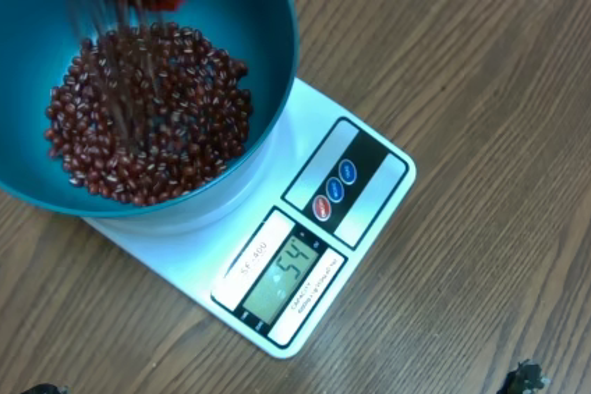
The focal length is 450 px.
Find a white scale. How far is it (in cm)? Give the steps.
Position in the image: (259, 245)
Endpoints: (187, 293), (328, 98)
Span in the image = √((328 - 187)² + (293 - 98)²) = 241 px
Physical span ≈ 15.0 cm
Distance = focal length · physical span / span in the image = 450 · 15.0 / 241 = 28.0 cm
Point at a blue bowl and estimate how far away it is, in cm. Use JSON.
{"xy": [2, 41], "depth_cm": 23.4}
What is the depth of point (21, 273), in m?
0.286
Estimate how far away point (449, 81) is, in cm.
31.7
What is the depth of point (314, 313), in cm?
26.9
